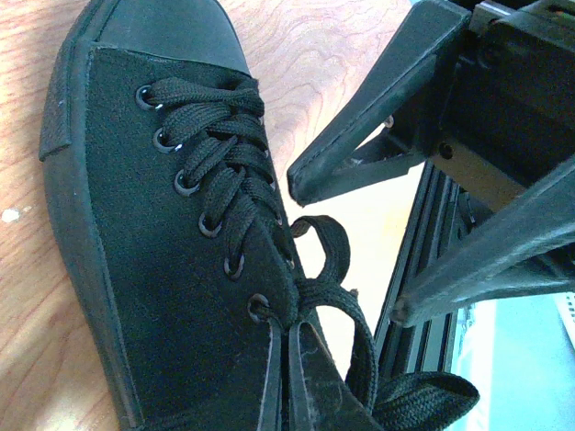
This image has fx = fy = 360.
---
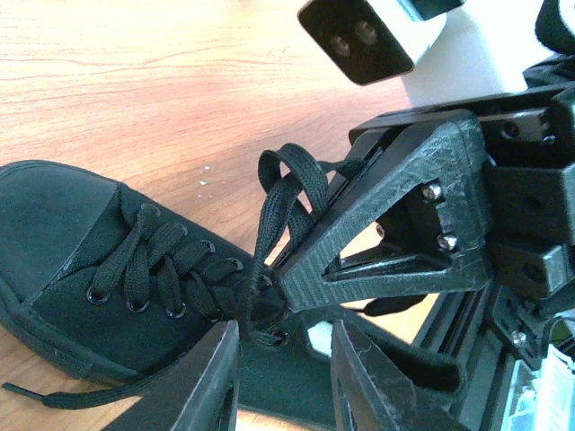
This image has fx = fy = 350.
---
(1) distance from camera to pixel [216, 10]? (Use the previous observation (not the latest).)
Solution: 0.166 m
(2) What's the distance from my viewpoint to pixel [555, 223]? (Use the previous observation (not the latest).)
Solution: 0.086 m
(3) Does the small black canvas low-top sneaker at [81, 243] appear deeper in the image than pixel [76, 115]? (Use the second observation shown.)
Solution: no
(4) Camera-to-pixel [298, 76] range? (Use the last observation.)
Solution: 0.413 m
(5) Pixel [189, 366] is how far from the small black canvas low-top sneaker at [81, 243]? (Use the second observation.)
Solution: 0.115 m
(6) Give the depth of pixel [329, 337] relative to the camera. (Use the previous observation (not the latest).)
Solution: 0.212 m
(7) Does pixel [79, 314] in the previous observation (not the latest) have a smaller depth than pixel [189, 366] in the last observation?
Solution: no
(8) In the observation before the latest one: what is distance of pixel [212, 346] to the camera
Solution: 0.110 m
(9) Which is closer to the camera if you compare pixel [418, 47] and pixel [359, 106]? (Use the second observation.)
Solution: pixel [418, 47]
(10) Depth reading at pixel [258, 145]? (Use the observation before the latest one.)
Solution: 0.137 m
